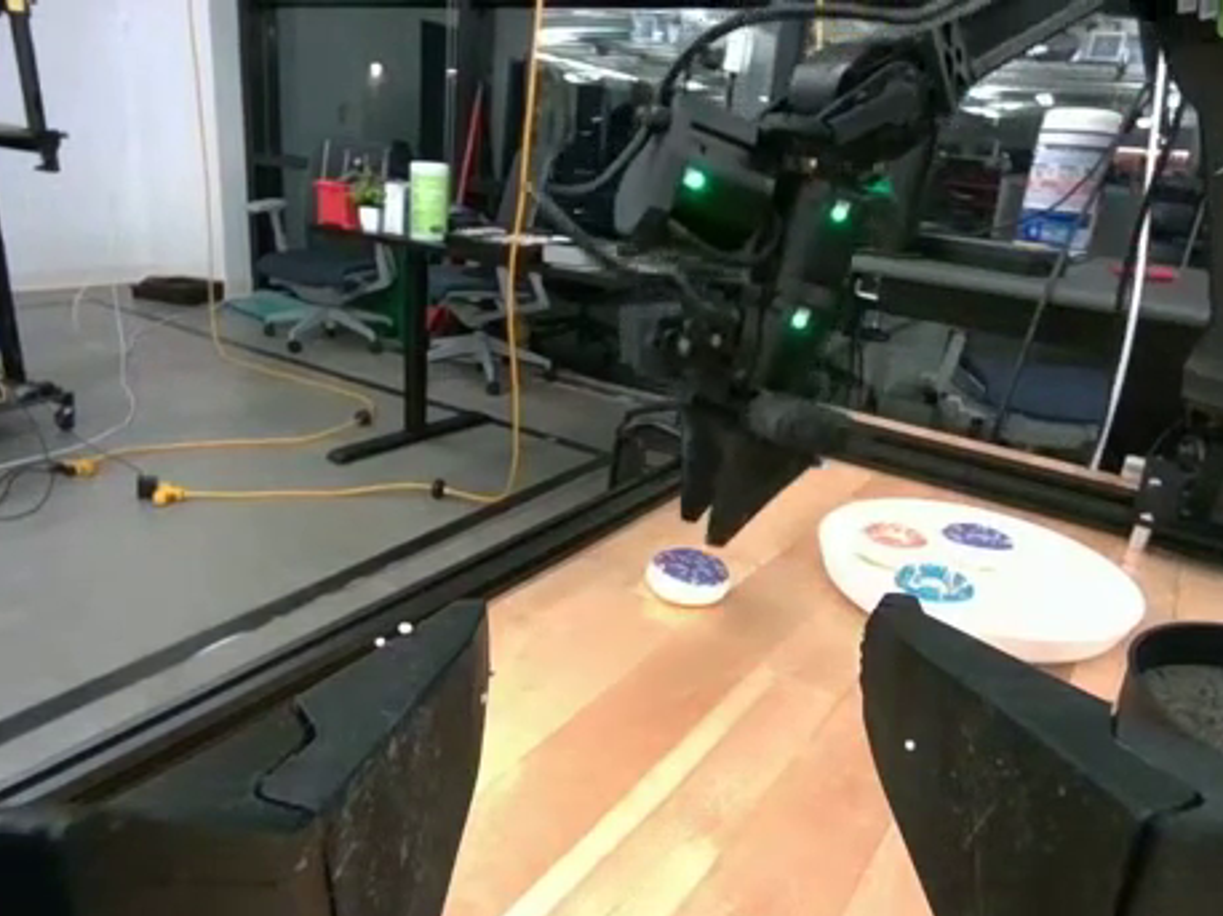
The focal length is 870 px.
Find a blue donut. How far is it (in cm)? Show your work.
Position in the image: (925, 575)
Endpoints: (895, 583), (973, 583)
Span in the image = 973 - 895 = 78 px
Actual span ~ 4.8 cm
Distance from the camera = focal length * actual span / span in the image = 870 * 4.8 / 78 = 53.5 cm
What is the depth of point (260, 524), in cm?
248.7
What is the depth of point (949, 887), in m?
0.085
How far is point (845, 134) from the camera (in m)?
0.434
